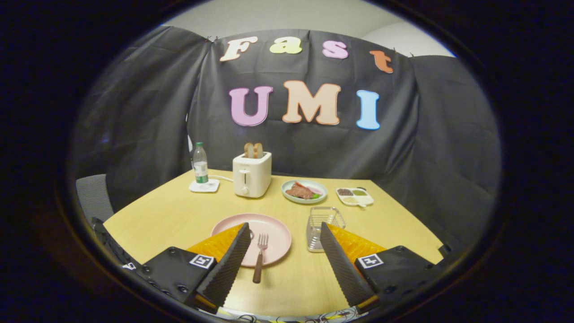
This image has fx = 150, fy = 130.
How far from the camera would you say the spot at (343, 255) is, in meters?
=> approx. 0.078 meters
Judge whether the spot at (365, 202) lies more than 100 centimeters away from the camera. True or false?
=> false
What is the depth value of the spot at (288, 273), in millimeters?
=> approx. 241 millimeters
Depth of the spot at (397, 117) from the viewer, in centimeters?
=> approx. 71.9 centimeters
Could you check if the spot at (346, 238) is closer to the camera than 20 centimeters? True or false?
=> true
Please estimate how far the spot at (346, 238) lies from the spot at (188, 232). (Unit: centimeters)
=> approx. 44.6 centimeters
